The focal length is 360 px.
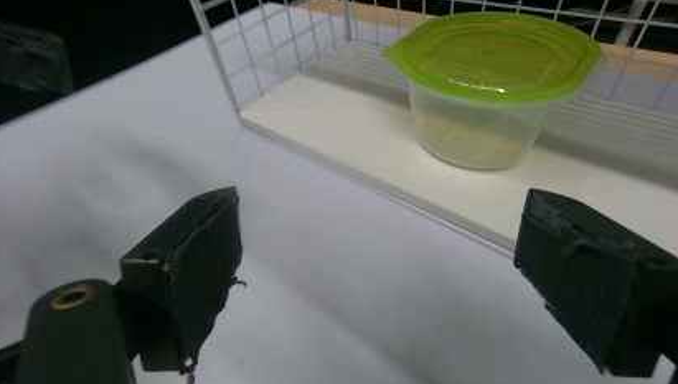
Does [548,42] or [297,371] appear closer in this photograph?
[297,371]

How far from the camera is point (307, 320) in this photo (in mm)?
182

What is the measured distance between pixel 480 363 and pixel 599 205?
11.1 centimetres

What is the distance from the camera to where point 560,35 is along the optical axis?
0.20 meters

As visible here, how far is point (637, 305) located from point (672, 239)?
16.0cm

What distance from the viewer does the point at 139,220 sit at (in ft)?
0.81

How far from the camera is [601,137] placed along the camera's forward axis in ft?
0.75

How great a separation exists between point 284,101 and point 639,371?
282 mm

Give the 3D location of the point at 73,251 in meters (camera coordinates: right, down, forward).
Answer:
(-0.173, 0.039, 0.233)

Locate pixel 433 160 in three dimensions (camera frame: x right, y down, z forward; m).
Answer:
(0.062, -0.020, 0.234)

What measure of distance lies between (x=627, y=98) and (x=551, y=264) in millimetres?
270

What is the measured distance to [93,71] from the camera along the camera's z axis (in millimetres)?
431

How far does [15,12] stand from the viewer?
0.37 meters

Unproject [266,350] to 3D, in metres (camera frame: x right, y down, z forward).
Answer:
(-0.035, 0.077, 0.174)

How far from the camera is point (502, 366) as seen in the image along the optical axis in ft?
0.51

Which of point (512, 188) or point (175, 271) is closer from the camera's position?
point (175, 271)

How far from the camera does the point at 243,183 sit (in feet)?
0.85

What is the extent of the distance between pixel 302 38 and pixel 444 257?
1.070 ft

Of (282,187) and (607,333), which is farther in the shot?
(282,187)

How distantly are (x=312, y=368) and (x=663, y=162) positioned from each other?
231 millimetres

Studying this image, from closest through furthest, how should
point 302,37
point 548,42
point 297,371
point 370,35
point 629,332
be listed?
point 629,332
point 297,371
point 548,42
point 370,35
point 302,37

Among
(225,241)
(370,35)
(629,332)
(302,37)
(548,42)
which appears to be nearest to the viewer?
(629,332)

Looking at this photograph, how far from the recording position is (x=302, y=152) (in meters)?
0.27
